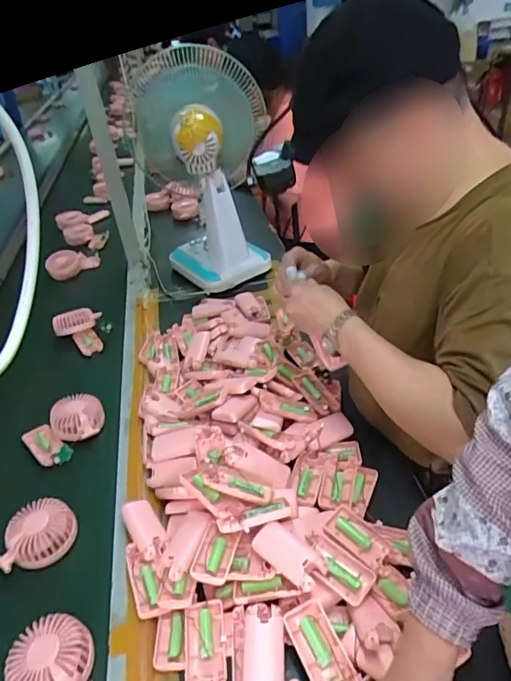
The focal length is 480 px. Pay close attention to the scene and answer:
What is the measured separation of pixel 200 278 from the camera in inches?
49.08

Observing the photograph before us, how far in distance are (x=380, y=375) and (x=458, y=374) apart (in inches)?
3.91

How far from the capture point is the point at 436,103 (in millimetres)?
581

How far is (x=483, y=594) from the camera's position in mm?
373

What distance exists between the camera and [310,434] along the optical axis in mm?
748

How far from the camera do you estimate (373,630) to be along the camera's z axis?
1.646ft

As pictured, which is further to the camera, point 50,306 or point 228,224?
point 50,306

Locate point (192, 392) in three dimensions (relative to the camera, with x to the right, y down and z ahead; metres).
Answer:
(-0.114, 0.094, 0.866)

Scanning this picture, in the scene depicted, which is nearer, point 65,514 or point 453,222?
point 453,222

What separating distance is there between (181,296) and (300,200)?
649 millimetres

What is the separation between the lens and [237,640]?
1.757ft

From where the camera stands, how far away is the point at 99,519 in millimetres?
689

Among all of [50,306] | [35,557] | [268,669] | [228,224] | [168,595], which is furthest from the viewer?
[50,306]

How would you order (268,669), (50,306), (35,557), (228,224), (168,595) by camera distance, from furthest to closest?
(50,306) > (228,224) > (35,557) > (168,595) > (268,669)

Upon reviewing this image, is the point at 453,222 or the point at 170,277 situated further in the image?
the point at 170,277

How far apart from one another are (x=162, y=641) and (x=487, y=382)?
1.567ft

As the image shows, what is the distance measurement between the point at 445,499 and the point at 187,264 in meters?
0.98

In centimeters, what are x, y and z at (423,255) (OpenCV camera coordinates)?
(22.2, -11.3, 63.7)

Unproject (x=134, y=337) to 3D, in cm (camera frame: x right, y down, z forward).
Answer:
(-27.8, -0.6, 110.4)

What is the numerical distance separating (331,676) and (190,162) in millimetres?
957

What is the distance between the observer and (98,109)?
115.9cm

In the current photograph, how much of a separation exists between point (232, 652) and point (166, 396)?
423mm

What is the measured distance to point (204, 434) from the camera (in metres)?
0.70
